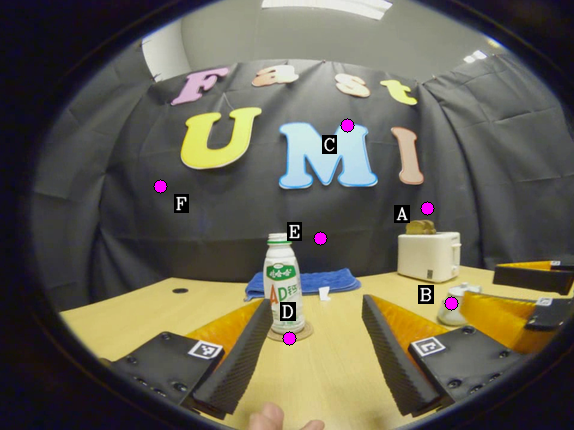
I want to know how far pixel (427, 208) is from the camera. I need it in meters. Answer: 0.667
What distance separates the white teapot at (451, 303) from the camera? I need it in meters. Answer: 0.191
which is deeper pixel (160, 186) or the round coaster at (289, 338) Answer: pixel (160, 186)
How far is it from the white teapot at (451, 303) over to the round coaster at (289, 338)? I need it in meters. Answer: 0.295
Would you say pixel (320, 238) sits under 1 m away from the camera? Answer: Yes
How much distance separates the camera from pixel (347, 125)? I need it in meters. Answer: 0.699
